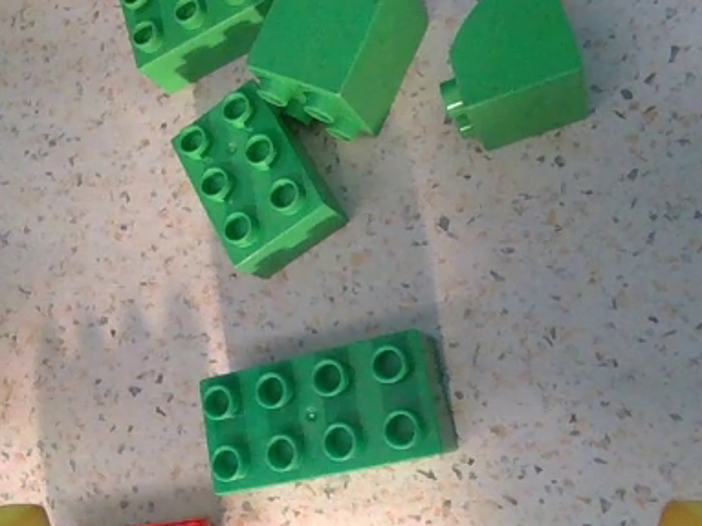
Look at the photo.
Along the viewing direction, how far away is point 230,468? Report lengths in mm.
188 mm
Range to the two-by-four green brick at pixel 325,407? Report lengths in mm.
184 mm
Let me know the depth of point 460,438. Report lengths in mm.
189 mm
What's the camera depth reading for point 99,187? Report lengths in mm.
247 mm
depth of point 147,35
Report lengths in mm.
227 mm
